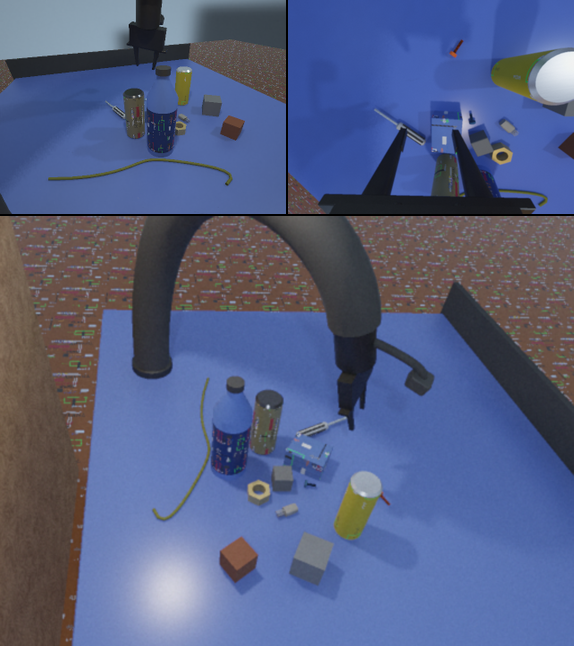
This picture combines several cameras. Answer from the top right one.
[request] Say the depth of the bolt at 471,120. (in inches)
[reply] About 10.6 inches.
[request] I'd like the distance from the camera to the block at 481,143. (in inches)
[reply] Maybe 10.0 inches.
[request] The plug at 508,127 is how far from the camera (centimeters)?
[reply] 25.7 centimeters, roughly.
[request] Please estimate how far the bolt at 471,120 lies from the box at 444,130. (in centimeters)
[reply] My estimate is 6.7 centimeters.
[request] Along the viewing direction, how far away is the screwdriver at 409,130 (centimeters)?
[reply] 29.5 centimeters from the camera.
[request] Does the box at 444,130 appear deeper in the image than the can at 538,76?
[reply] Yes.
